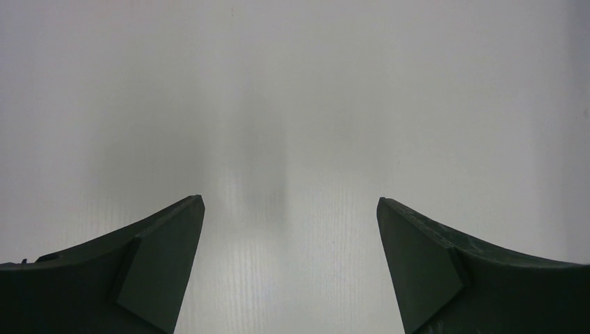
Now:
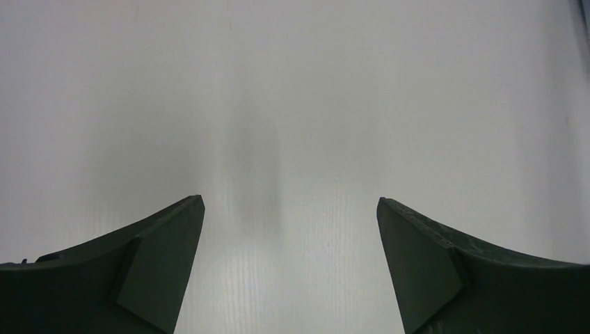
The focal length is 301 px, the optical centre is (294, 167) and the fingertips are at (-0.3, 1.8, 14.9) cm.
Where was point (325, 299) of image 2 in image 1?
[329, 298]
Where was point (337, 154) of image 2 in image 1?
[343, 149]
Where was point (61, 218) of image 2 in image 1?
[64, 214]
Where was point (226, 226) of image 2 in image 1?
[228, 223]
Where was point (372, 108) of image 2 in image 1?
[380, 102]
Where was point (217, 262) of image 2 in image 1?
[219, 260]
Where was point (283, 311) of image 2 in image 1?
[286, 309]
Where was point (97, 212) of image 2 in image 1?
[100, 209]
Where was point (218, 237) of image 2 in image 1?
[220, 234]
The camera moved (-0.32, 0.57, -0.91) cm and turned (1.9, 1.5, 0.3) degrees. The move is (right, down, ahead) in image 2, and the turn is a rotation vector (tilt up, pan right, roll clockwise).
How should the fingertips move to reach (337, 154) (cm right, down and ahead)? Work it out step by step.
Same point in image 1: (343, 149)
Lens distortion: small
Corrected for the turn = (343, 149) rotated by (-1.9, -1.5, -0.3) degrees = (335, 159)
Parallax in y = 159 - 154 = 5 px, too small to triangulate
Depth ~ 32.8 cm
Right of the camera = (x - centre x) * depth / focal length = (337 - 294) * 32.8 / 301 = 4.7 cm
Down from the camera = (y - centre y) * depth / focal length = (154 - 167) * 32.8 / 301 = -1.4 cm
From the fingertips = (right, down, depth) - fingertips = (4.7, -1.4, 32.8) - (-0.3, 1.8, 14.9) = (5.0, -3.2, 17.9) cm
Is that point where the fingertips would close? no
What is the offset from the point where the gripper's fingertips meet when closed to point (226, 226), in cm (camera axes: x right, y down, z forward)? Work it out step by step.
Same point in image 1: (228, 223)
Lens distortion: small
Corrected for the turn = (228, 223) rotated by (-1.9, -1.5, -0.3) degrees = (220, 234)
Parallax in y = 234 - 226 = 8 px, too small to triangulate
Depth ~ 28.7 cm
Right of the camera = (x - centre x) * depth / focal length = (226 - 294) * 28.7 / 301 = -6.5 cm
Down from the camera = (y - centre y) * depth / focal length = (226 - 167) * 28.7 / 301 = 5.6 cm
From the fingertips = (right, down, depth) - fingertips = (-6.5, 5.6, 28.7) - (-0.3, 1.8, 14.9) = (-6.2, 3.8, 13.8) cm
Is that point where the fingertips would close? no
